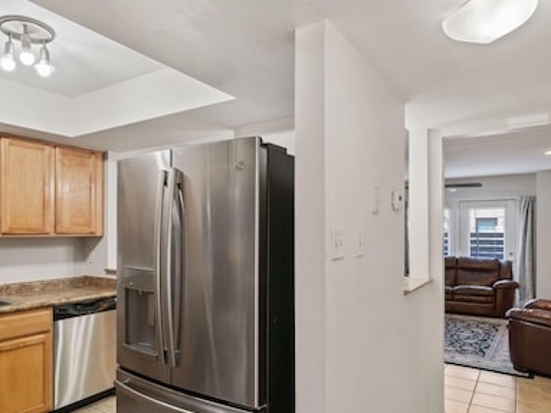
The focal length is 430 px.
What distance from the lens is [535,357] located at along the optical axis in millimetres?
4217

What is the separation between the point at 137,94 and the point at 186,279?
162cm

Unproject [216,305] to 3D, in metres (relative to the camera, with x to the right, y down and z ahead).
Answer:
(-0.25, 0.42, 1.78)

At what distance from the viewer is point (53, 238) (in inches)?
148

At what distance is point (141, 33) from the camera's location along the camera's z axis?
1.64 meters

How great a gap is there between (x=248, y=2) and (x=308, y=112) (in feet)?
1.41

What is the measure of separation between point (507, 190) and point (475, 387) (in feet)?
15.7

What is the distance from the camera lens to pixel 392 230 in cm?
239

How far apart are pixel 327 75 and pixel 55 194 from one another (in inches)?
108

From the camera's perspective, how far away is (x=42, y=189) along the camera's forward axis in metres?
3.32

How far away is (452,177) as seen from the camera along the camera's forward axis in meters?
7.98

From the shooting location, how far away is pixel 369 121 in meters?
2.05

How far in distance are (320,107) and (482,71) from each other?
1.01 meters

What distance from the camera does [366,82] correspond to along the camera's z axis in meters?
1.99

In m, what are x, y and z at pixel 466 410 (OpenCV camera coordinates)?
(1.49, 1.61, 3.43)

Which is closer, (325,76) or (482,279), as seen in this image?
(325,76)

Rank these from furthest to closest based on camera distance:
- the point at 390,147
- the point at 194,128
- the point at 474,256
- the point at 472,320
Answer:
the point at 474,256 > the point at 472,320 > the point at 194,128 > the point at 390,147

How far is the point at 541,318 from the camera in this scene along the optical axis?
418 centimetres

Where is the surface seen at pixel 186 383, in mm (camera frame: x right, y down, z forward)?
(-397, 783, 1826)

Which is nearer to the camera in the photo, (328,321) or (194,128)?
(328,321)

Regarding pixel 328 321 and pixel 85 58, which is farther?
pixel 85 58

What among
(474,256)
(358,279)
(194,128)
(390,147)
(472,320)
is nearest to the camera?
(358,279)

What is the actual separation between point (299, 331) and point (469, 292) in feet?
20.3
